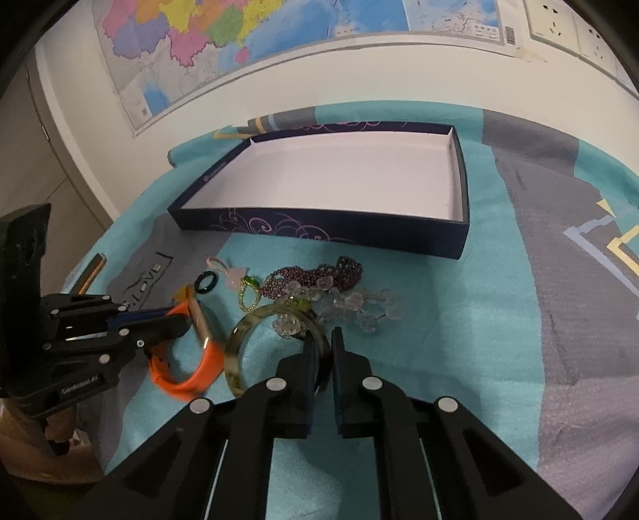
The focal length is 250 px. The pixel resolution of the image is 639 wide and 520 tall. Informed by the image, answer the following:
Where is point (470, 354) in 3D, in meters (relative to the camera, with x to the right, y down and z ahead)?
(0.078, 0.041, 0.106)

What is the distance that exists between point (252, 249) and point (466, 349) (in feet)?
0.572

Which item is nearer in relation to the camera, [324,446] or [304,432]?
[304,432]

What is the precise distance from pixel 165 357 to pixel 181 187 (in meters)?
0.331

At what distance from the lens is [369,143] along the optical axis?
270mm

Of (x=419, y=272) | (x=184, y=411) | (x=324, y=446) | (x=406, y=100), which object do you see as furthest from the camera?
(x=406, y=100)

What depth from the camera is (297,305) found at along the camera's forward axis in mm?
139

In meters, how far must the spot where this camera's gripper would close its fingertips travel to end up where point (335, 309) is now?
0.022

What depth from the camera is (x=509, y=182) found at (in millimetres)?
180

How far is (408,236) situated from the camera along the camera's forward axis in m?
0.148

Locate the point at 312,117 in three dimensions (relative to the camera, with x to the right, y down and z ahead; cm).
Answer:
(-1.3, -25.6, 33.3)

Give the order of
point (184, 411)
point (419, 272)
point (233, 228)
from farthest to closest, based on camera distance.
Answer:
point (233, 228) → point (419, 272) → point (184, 411)

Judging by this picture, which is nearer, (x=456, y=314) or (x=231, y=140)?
(x=456, y=314)

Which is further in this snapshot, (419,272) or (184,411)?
(419,272)

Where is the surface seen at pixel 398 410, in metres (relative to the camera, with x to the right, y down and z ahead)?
(0.024, 0.041, 0.065)

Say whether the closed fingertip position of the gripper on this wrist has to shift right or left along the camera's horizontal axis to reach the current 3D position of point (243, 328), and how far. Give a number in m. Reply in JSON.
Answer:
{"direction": "left", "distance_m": 0.047}

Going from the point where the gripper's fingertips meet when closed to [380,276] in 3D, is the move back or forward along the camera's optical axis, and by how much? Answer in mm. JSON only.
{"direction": "forward", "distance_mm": 23}

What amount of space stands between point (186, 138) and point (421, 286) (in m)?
0.628

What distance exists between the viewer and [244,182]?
28.6 centimetres

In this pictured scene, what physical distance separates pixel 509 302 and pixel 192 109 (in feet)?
2.067

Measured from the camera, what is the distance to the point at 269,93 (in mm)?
335

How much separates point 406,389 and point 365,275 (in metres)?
0.076

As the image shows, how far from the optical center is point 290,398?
76mm

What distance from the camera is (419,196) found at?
0.631 ft

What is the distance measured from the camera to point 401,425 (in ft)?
0.191

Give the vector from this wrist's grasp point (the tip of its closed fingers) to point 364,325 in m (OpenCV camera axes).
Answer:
(0.023, -0.009, 0.005)
